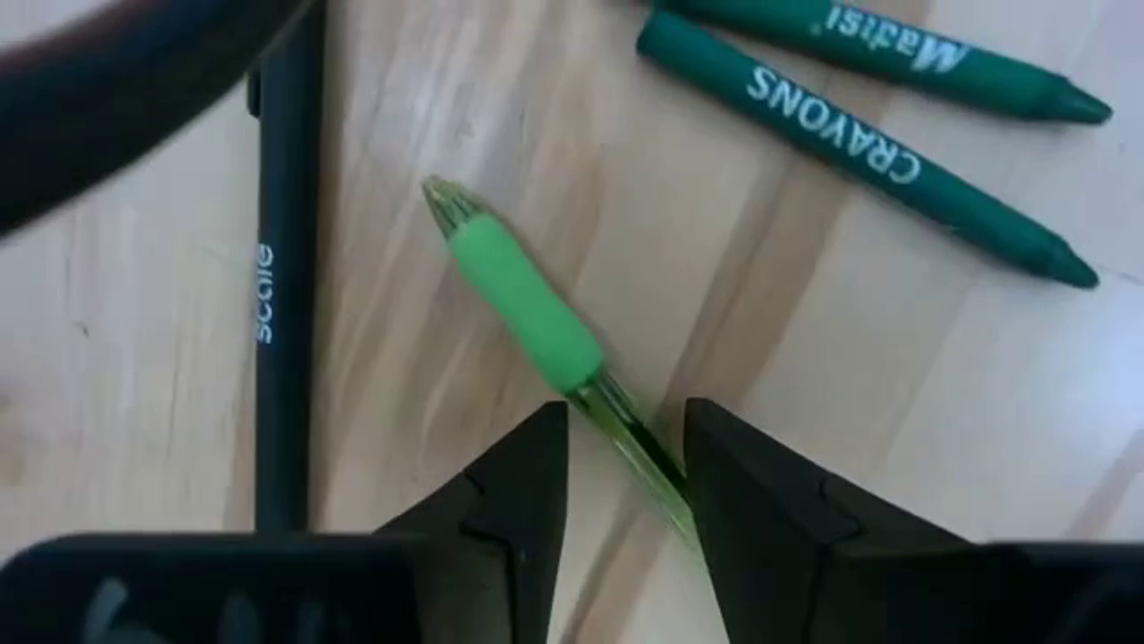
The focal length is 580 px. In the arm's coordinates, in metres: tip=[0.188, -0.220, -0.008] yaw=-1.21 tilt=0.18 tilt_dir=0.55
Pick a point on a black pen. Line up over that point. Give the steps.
Black pen: pixel (288, 305)
Where the gripper would land: (629, 429)
Offset right in the image ~ -0.065 m
Offset up in the image ~ 0.023 m
Image right, in the arm's axes = (cos(yaw), sin(yaw)) = (cos(-1.21), sin(-1.21)) = (0.353, -0.936)
Image up, in the arm's axes = (-sin(yaw), cos(yaw)) = (0.936, 0.353)
Move = offset right * image right + offset up * image up = -0.065 * (0.353, -0.936) + 0.023 * (0.936, 0.353) = (-0.001, 0.069) m
New position = tip + move = (0.188, -0.220) + (-0.001, 0.069) = (0.187, -0.151) m
Length of the move = sqrt((-0.001)**2 + 0.069**2) = 0.069 m
Lined up before the move (within 0.02 m)? 0.069 >= 0.02, so no
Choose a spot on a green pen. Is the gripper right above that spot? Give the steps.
Green pen: pixel (528, 312)
Where the gripper would land: (629, 429)
Offset right in the image ~ -0.018 m
Offset up in the image ~ 0.023 m
Image right, in the arm's axes = (cos(yaw), sin(yaw)) = (cos(-1.21), sin(-1.21)) = (0.353, -0.936)
Image up, in the arm's axes = (-sin(yaw), cos(yaw)) = (0.936, 0.353)
Move = offset right * image right + offset up * image up = -0.018 * (0.353, -0.936) + 0.023 * (0.936, 0.353) = (0.015, 0.025) m
New position = tip + move = (0.188, -0.220) + (0.015, 0.025) = (0.203, -0.195) m
Length of the move = sqrt(0.015**2 + 0.025**2) = 0.029 m
Lined up (within 0.02 m)? 0.029 >= 0.02, so no
